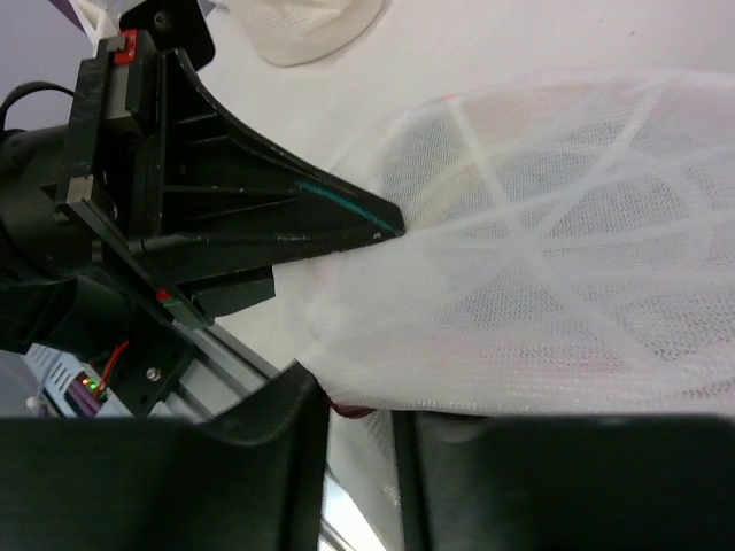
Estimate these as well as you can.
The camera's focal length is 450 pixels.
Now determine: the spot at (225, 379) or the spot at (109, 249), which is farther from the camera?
the spot at (225, 379)
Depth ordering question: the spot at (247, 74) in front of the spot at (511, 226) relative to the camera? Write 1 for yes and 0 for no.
0
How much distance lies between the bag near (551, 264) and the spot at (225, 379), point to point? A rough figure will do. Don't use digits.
eleven inches
